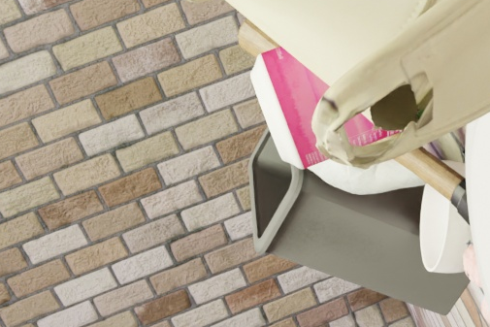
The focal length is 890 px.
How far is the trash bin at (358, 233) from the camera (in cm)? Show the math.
Opposite edges: (250, 197), (466, 277)
Real size across the line of sight ≈ 24.8 cm
Size in the image = √((466 − 250)² + (277 − 197)²) = 230 px
Distance from the camera = focal length × real size ÷ size in the image = 890 × 24.8 ÷ 230 = 96.0 cm
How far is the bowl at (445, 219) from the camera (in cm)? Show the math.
Opposite edges: (445, 161), (444, 273)
Real size across the line of sight ≈ 10.5 cm
Size in the image = √((445 − 444)² + (273 − 161)²) = 112 px
Distance from the camera = focal length × real size ÷ size in the image = 890 × 10.5 ÷ 112 = 83.4 cm
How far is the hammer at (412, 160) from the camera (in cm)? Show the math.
Opposite edges: (241, 25), (467, 201)
Real size across the line of sight ≈ 23.8 cm
Size in the image = √((467 − 241)² + (201 − 25)²) = 286 px
Distance from the camera = focal length × real size ÷ size in the image = 890 × 23.8 ÷ 286 = 74.1 cm
